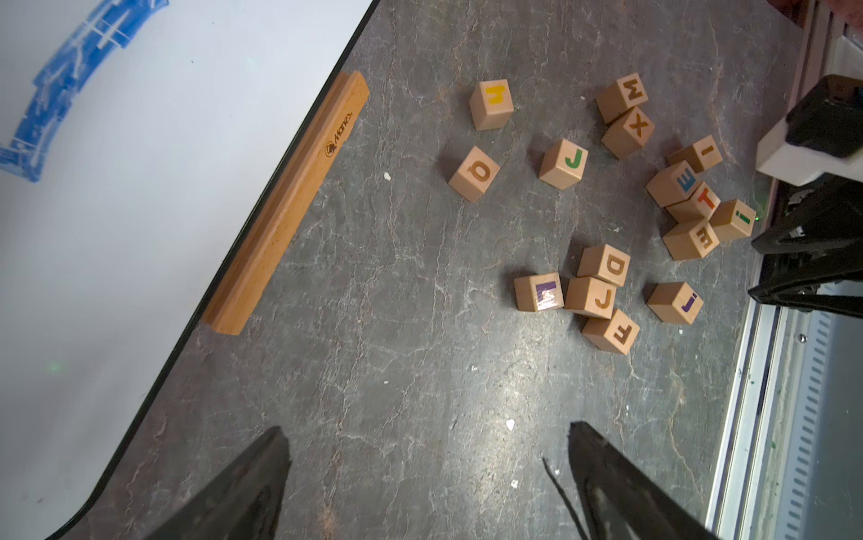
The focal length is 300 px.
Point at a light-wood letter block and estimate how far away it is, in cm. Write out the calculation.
Pixel: (474, 175)
Edges: (460, 165), (488, 185)
Size in the image = sqrt((488 - 460)^2 + (185 - 165)^2) = 34 px
Real size: about 2.9 cm
Distance = focal length * real size / size in the image = 300 * 2.9 / 34 = 25.6 cm
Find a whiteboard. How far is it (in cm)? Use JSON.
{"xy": [148, 133], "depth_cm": 13.7}
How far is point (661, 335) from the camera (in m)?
0.32
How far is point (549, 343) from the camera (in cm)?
29.6
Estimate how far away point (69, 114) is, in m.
0.11
